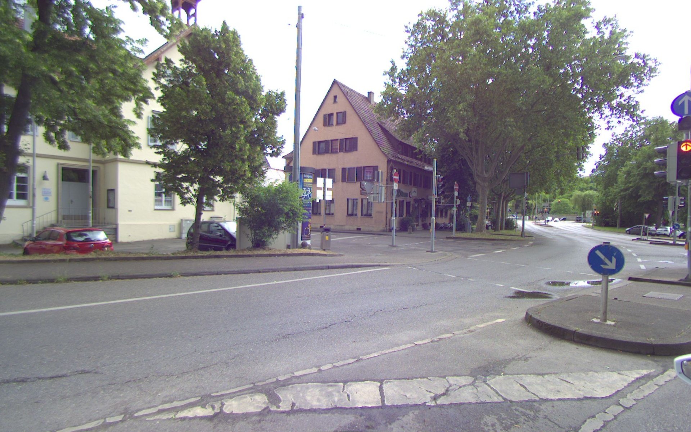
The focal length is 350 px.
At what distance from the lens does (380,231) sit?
30.2 meters

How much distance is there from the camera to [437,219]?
44635 mm

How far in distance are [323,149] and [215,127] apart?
2565cm

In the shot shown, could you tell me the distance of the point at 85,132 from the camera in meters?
12.1

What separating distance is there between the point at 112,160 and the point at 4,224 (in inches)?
236

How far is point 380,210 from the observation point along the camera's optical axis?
3264cm

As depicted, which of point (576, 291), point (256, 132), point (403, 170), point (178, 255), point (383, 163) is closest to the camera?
point (576, 291)

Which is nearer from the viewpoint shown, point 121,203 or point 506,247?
point 506,247

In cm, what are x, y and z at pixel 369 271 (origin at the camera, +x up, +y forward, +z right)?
(-135, 946, 56)

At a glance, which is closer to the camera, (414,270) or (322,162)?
(414,270)

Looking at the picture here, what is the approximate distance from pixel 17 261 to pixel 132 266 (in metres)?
2.71

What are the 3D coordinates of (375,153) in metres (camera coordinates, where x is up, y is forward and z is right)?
(5.74, 32.77, 2.52)

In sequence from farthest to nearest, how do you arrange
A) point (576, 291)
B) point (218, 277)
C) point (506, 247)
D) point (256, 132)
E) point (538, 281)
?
point (506, 247) > point (256, 132) > point (538, 281) > point (218, 277) > point (576, 291)

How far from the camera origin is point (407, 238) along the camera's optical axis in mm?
23258

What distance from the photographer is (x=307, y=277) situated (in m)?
8.37

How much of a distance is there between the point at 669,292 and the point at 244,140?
11.3 m

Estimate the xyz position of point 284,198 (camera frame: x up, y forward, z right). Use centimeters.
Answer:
(65, 1202, -215)

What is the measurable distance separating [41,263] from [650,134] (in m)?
77.5

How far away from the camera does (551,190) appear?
53.4 metres

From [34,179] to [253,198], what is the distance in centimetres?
1577

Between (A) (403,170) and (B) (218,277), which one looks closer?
(B) (218,277)

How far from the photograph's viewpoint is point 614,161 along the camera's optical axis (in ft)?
253

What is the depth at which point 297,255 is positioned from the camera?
36.4 ft
